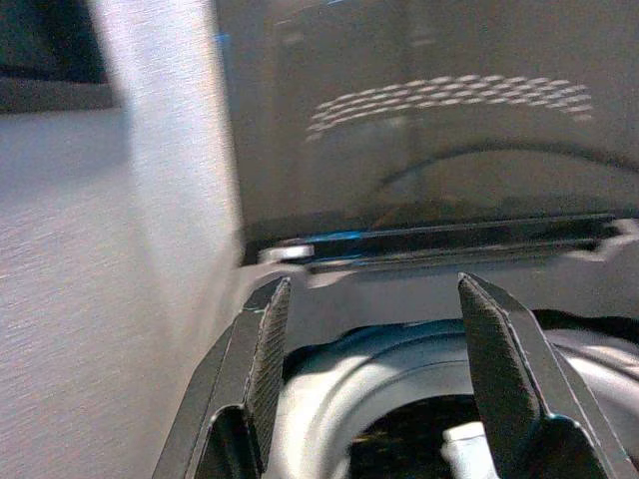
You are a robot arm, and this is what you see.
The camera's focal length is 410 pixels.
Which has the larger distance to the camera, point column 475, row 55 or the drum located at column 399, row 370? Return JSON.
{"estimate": "drum located at column 399, row 370"}

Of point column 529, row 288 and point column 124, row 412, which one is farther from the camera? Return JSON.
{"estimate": "point column 124, row 412"}

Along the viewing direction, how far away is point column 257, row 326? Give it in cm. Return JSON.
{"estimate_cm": 8.4}

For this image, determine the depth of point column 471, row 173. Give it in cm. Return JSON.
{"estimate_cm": 40.4}

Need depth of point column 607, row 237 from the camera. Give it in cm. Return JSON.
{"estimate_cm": 39.7}

